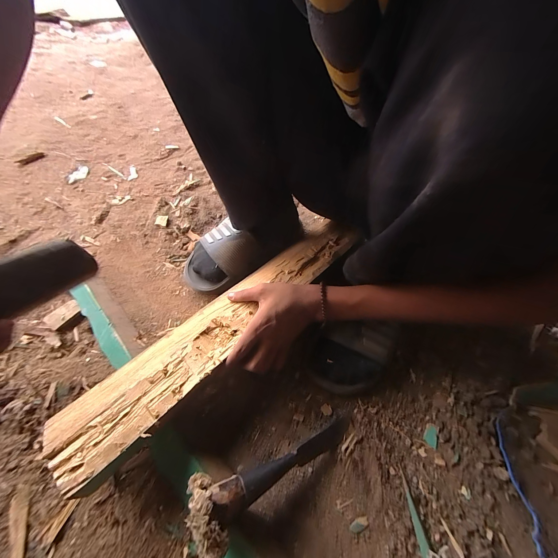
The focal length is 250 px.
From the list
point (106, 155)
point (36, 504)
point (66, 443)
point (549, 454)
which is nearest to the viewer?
point (66, 443)

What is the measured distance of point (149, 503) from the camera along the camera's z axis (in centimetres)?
27.6

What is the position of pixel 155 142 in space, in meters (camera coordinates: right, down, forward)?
(-0.363, -0.401, 0.727)

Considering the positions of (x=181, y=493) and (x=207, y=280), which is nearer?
(x=181, y=493)

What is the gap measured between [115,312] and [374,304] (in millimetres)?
396

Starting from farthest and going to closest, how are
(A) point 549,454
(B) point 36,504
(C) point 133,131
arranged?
(C) point 133,131, (A) point 549,454, (B) point 36,504

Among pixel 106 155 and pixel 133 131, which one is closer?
pixel 106 155

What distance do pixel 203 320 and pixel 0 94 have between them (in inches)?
10.87

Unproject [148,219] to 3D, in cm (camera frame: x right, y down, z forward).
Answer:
(-28.6, -13.0, 54.0)

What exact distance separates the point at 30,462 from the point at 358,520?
1.263ft

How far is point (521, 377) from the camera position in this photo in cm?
36.8

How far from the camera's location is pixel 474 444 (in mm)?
306

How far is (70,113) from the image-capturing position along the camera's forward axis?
77.6 centimetres

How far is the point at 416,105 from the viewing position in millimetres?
98

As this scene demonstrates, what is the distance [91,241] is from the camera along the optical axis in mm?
493

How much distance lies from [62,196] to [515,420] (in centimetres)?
94.1

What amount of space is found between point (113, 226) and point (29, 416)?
14.08 inches

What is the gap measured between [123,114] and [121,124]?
71mm

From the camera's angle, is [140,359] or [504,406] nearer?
[140,359]

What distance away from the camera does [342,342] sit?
13.88 inches

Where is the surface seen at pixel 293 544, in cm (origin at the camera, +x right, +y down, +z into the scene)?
(1.6, 28.1, 26.1)

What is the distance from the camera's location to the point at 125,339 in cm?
35.8

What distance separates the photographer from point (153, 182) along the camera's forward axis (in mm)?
623
